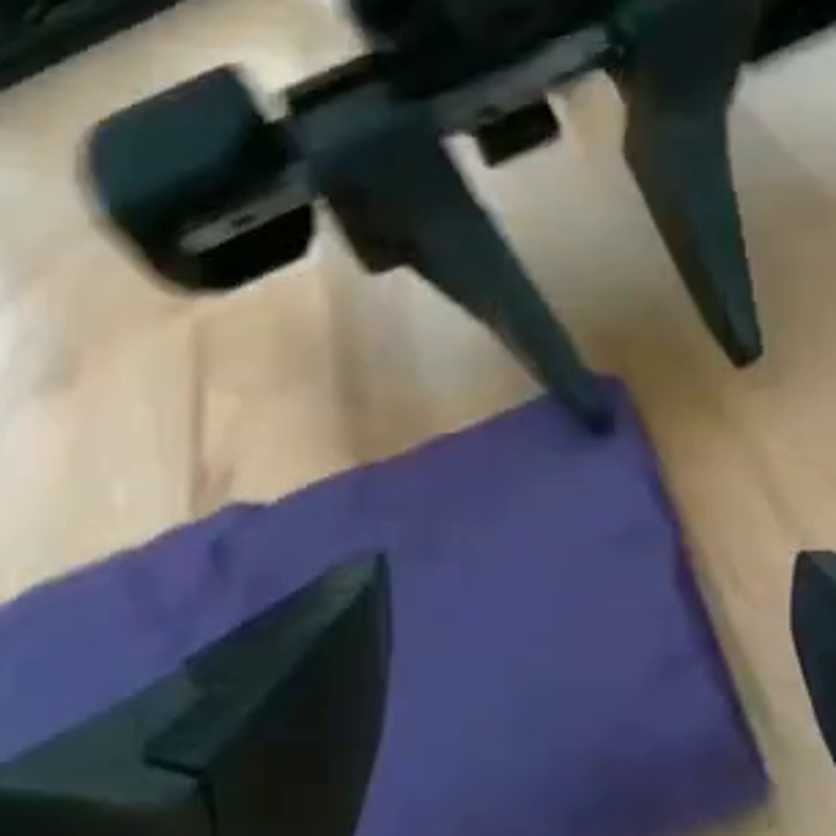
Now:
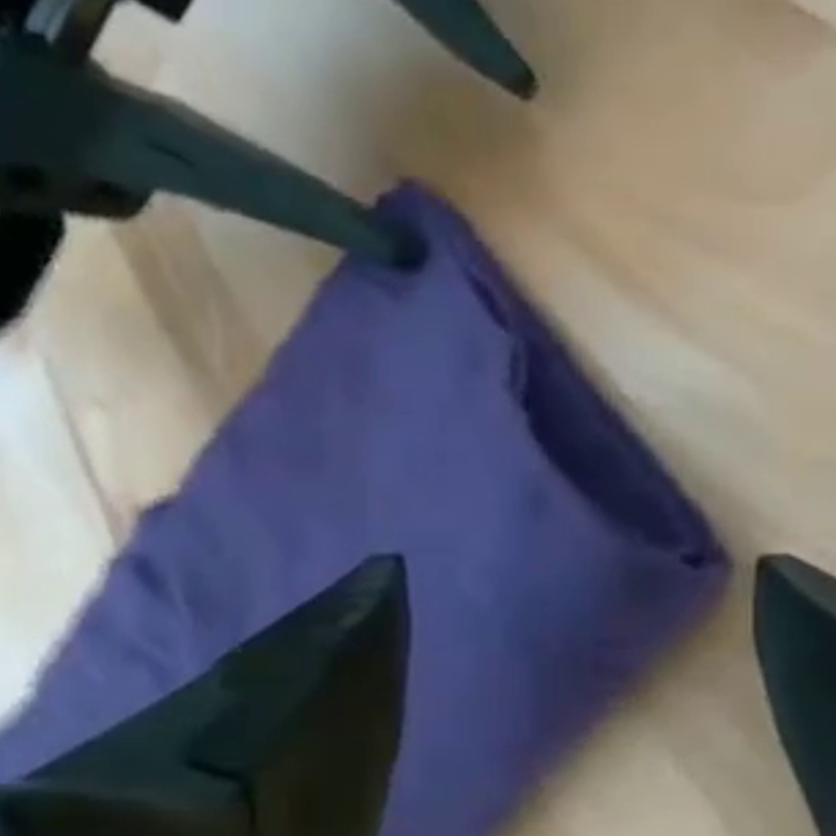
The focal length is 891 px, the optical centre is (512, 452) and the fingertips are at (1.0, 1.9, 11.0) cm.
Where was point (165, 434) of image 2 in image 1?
[293, 449]
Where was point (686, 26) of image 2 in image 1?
out of view
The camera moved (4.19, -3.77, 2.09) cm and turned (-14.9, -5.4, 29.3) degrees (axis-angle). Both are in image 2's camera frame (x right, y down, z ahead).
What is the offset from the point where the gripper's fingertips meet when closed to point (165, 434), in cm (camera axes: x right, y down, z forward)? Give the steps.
In image 1: (293, 449)
Lens distortion: small
Corrected for the turn = (293, 449) rotated by (14.9, 5.4, -29.3) degrees = (342, 313)
Disparity in x = 342 - 165 = 177 px
Pixels from centre = 342 - 512 = -170 px
Depth = (focal length * move right - pixels from centre * move ahead) / disparity = (891 * 4.19 - (-170) * 2.09) / 177 = (3733.29 - (-355.3)) / 177 = 4088.59 / 177 = 23.1 cm
Right of the camera = (x - centre x) * depth / focal length = (165 - 512) * 23.1 / 891 = -9.0 cm
Down from the camera = (y - centre y) * depth / focal length = (434 - 452) * 23.1 / 891 = -0.5 cm
From the fingertips = (right, down, depth) - fingertips = (-9.0, -0.5, 23.1) - (1.0, 1.9, 11.0) = (-10.0, -2.4, 12.1) cm
Between the fingers? no
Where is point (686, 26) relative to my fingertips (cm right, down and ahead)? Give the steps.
In image 1: out of view, so can't triangulate
Depth by eye: about 15.9 cm
Right of the camera = (x - centre x) * depth / focal length = (686 - 512) * 15.9 / 891 = 3.1 cm
Down from the camera = (y - centre y) * depth / focal length = (26 - 452) * 15.9 / 891 = -7.6 cm
From the fingertips = (right, down, depth) - fingertips = (3.1, -7.6, 15.9) - (1.0, 1.9, 11.0) = (2.1, -9.5, 4.9) cm
Between the fingers? no
